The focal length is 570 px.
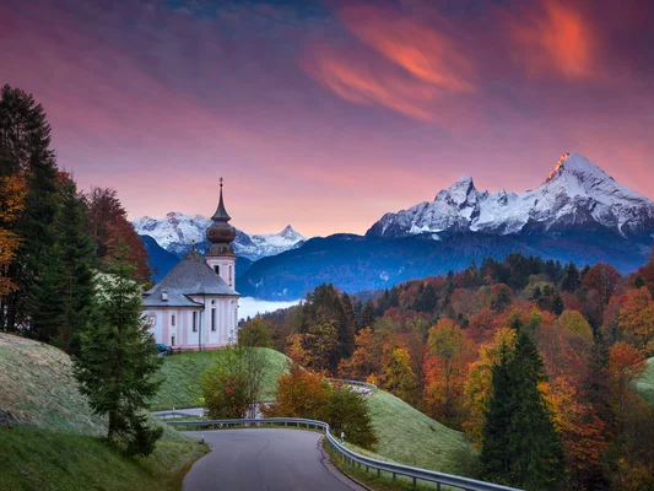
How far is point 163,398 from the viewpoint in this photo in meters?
58.4

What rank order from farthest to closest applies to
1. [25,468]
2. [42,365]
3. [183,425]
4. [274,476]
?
[183,425]
[42,365]
[274,476]
[25,468]

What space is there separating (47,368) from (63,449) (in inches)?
424

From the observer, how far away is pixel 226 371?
58.2m

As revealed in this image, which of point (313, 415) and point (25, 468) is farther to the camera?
point (313, 415)

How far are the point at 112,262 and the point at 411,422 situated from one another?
46720 millimetres

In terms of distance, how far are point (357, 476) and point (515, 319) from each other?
4895 cm

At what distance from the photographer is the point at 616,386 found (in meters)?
56.9

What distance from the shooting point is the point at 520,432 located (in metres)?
46.8

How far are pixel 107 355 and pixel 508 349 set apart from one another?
44.0m

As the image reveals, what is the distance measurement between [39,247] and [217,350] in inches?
1280

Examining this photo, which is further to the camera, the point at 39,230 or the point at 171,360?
the point at 171,360

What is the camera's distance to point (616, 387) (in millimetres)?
56907

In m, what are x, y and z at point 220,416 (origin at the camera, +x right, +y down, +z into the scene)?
(-9.05, 14.52, 48.65)

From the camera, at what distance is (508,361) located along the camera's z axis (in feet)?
179

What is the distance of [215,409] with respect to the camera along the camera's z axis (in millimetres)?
48936

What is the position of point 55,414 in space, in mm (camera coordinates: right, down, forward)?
(-11112, 6915, 23535)

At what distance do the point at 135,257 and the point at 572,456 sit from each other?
176 feet

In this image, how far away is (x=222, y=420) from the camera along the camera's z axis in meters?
44.8

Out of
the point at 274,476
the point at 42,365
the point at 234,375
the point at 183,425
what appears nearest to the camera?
the point at 274,476

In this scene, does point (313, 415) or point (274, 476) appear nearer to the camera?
point (274, 476)

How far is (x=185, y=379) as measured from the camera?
209 ft

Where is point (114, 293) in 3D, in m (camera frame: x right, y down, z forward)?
(-8.50, 1.94, 23.00)
